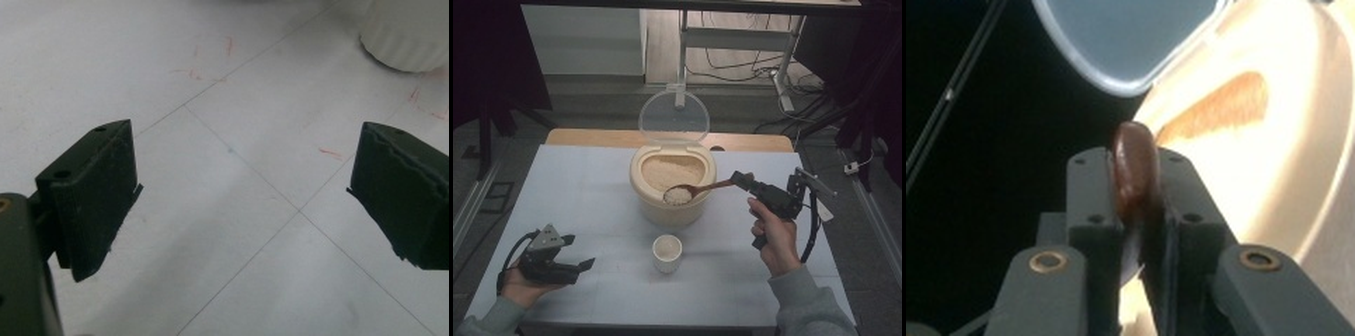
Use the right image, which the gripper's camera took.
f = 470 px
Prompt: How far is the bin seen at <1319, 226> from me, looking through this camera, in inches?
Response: ~6.6 inches

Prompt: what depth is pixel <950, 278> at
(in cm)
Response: ~118.2 centimeters

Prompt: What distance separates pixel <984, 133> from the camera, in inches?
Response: ~51.6 inches

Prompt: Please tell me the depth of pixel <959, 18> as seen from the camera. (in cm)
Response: ~136.4 centimeters

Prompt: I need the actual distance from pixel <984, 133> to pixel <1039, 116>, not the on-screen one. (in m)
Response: ~0.177 meters

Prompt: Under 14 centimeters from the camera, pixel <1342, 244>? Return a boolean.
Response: false

